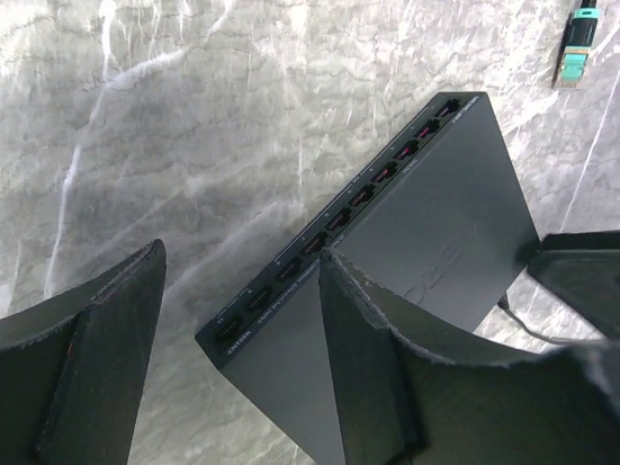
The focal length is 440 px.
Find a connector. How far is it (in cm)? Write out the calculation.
Location: (578, 36)
Endpoints: (566, 88), (585, 8)
Size in pixels = sqrt((585 - 566)^2 + (88 - 8)^2) = 82 px
Actual size ≈ 4.3 cm
Depth = focal length * actual size / size in pixels = 440 * 4.3 / 82 = 23.1 cm
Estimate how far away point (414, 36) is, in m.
0.196
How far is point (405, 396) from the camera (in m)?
0.063
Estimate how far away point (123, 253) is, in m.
0.154
